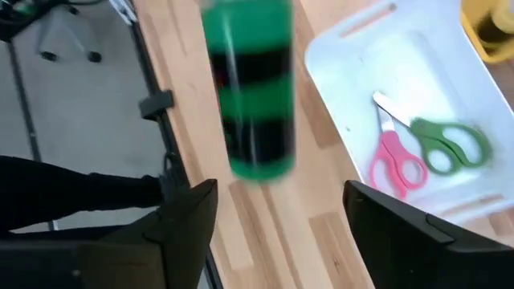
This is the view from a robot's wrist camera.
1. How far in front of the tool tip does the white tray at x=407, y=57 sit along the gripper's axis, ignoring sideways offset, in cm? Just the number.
21.2
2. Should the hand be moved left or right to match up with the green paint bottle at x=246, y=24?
left
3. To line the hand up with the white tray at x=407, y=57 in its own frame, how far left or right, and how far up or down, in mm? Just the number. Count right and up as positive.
(+157, +47)
